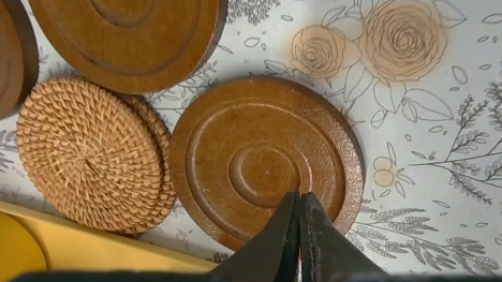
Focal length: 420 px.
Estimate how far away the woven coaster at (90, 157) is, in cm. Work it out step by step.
Real span ≈ 9.5 cm
Opposite edges: (23, 107), (155, 202)
Span in pixels = √((155 − 23)² + (202 − 107)²) = 163 px
Distance from the camera = focal length × real span ÷ span in pixels = 420 × 9.5 ÷ 163 = 24.5 cm
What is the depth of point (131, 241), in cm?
27.1
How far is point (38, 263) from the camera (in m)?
0.300
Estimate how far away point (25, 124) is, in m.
0.248
